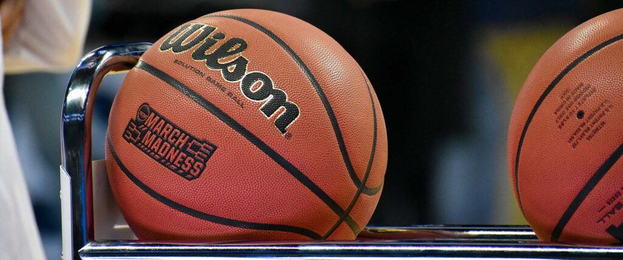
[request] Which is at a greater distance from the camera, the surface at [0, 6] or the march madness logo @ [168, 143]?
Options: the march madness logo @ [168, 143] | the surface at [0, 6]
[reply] the surface at [0, 6]
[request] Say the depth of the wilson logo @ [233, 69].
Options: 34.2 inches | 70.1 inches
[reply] 34.2 inches
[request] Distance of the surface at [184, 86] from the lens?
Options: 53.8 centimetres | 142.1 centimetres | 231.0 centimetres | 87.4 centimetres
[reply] 87.4 centimetres
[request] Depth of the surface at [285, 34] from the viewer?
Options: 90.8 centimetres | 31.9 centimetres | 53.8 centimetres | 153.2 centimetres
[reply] 90.8 centimetres
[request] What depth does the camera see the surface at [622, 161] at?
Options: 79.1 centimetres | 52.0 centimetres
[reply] 79.1 centimetres
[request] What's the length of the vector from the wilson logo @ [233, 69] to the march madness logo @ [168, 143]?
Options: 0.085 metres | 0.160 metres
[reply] 0.085 metres
